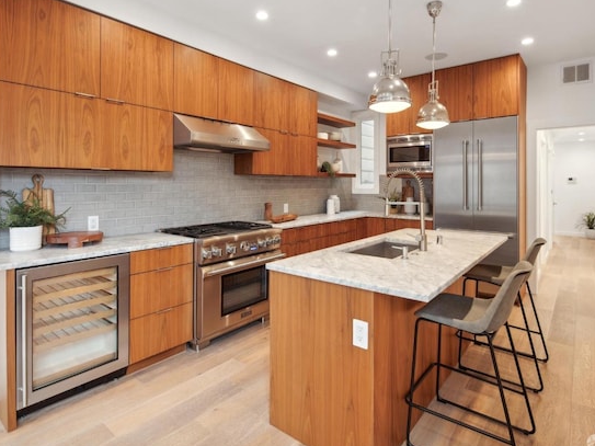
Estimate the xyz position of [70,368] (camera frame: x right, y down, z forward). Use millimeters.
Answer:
(-1421, 914, 2405)

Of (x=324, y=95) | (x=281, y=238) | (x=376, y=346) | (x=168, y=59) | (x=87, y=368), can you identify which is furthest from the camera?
(x=324, y=95)

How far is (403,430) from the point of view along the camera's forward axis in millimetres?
1952

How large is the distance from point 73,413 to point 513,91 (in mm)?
4774

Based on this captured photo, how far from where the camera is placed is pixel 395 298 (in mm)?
1842

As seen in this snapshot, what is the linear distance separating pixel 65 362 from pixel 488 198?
4192 millimetres

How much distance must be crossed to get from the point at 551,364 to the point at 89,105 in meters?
3.82

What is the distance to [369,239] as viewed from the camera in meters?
2.88

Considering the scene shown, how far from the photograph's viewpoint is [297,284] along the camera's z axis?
1.94 meters

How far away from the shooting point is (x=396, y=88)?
7.12 feet

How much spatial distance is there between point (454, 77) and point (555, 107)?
47.2 inches

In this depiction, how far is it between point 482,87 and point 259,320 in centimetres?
355

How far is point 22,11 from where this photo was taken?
2353 millimetres

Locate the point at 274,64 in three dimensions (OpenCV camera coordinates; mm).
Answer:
(-249, -1746, 4107)

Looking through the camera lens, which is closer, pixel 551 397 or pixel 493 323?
pixel 493 323

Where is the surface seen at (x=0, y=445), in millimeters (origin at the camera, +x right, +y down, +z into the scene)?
(-1539, 1154, 2004)

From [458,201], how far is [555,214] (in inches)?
277

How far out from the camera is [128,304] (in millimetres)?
2622

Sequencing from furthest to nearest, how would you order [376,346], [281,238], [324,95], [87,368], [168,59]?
1. [324,95]
2. [281,238]
3. [168,59]
4. [87,368]
5. [376,346]

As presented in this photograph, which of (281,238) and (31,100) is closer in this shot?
(31,100)

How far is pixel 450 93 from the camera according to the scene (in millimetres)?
4381

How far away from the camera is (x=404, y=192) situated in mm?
5329

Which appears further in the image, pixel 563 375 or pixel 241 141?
pixel 241 141
